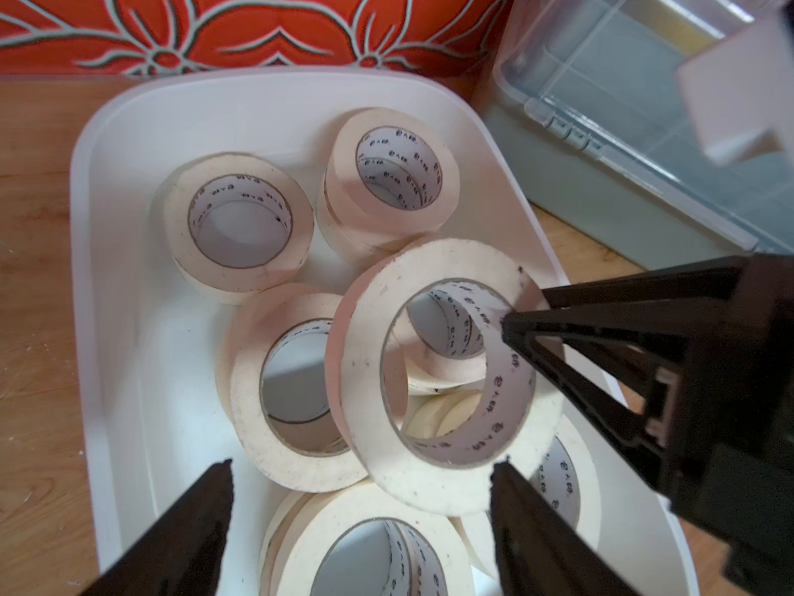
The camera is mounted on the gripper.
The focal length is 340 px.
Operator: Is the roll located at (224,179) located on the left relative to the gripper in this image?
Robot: yes
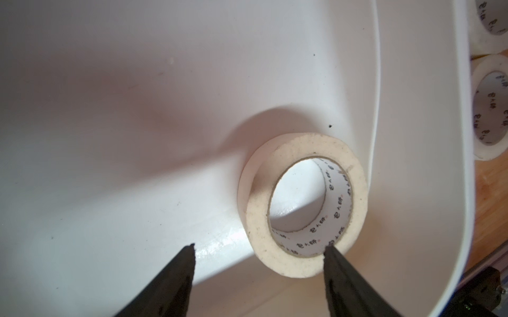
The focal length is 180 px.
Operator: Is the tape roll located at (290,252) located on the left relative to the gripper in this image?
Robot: no
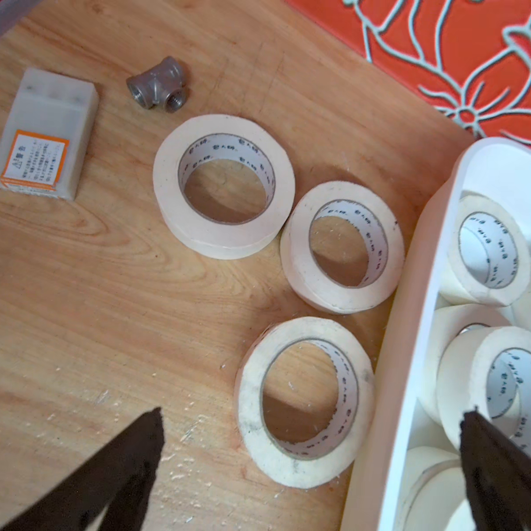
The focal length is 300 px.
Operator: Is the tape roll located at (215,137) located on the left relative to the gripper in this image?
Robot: yes
